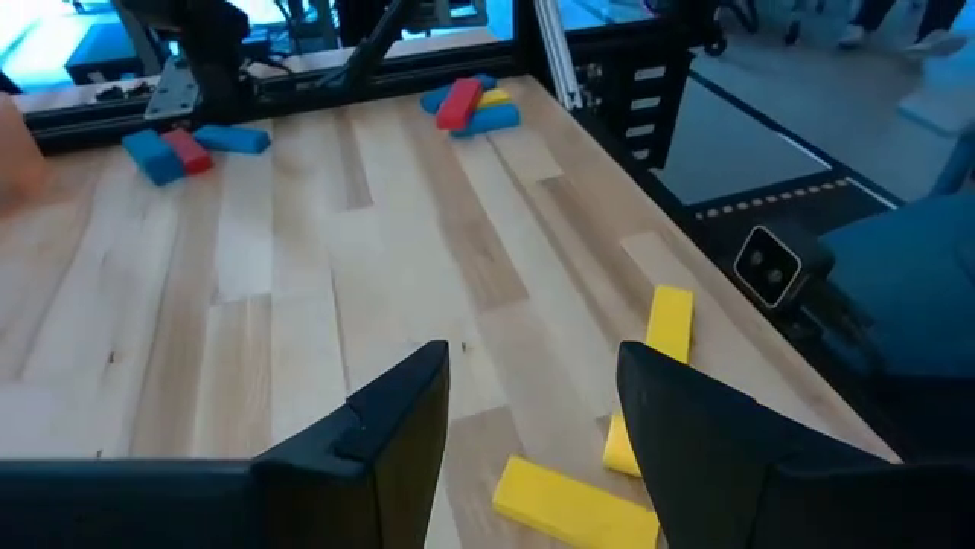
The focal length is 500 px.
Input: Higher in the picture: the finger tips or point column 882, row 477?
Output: The finger tips.
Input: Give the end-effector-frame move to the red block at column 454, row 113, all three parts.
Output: 2.0 inches to the left, then 1.7 inches up, then 16.9 inches forward.
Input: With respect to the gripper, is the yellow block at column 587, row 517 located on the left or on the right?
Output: Right.
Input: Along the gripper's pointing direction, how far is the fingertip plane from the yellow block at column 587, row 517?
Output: 3.1 inches.
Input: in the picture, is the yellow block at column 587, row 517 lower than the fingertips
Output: Yes.
